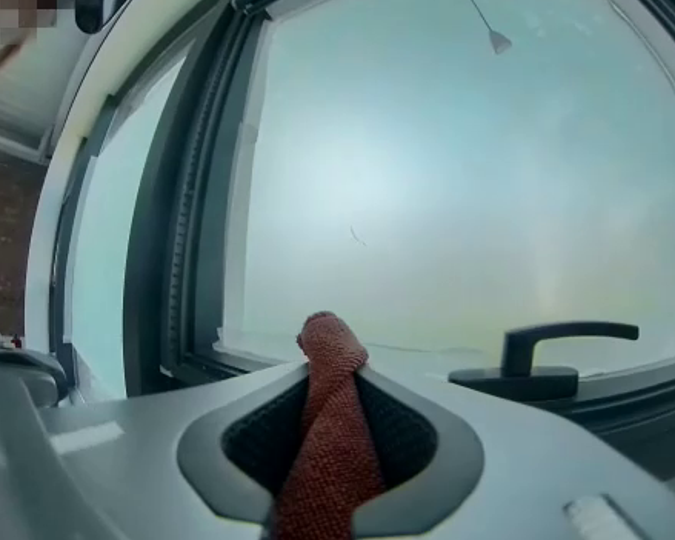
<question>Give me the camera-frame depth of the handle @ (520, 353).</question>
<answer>About 16.5 cm</answer>
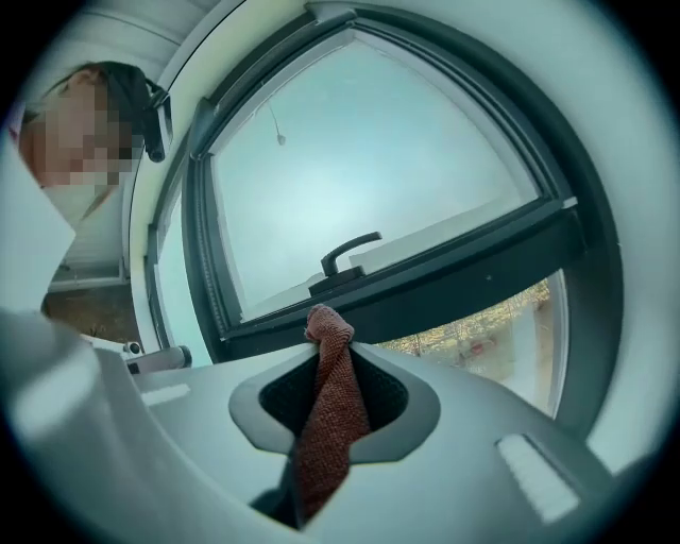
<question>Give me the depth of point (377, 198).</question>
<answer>About 29.6 cm</answer>
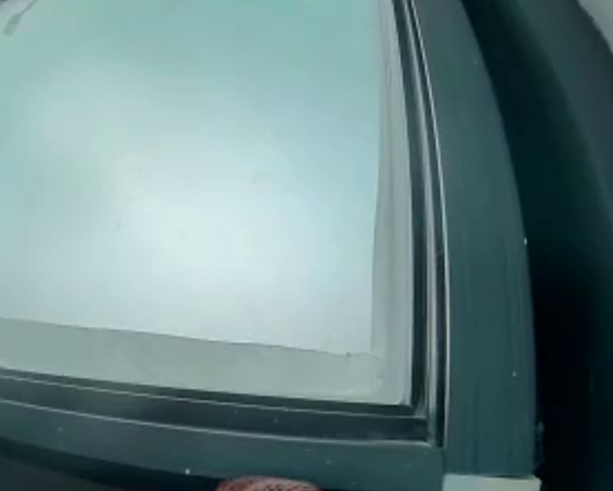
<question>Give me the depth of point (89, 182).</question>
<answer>About 26.0 cm</answer>
